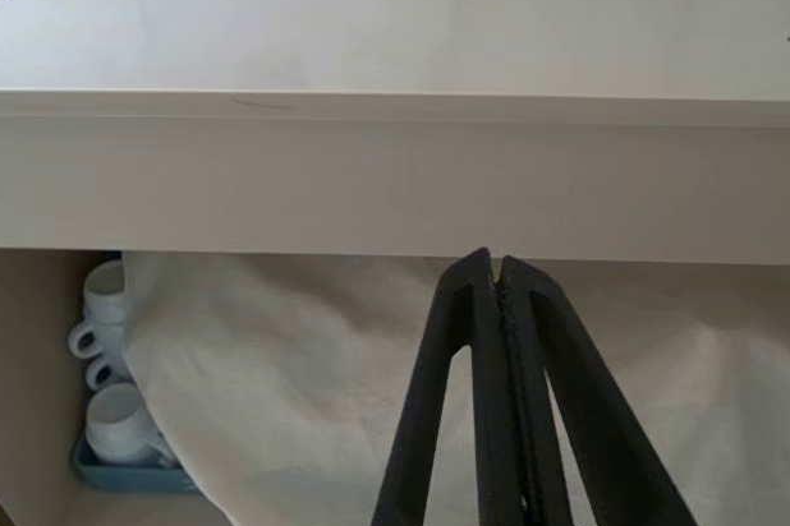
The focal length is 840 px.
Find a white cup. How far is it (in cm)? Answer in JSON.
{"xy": [124, 437], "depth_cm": 77.5}
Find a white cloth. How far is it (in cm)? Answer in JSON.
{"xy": [777, 363], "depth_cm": 65.5}
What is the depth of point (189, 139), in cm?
40.7
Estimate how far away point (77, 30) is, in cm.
43.6
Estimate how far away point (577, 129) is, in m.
0.389
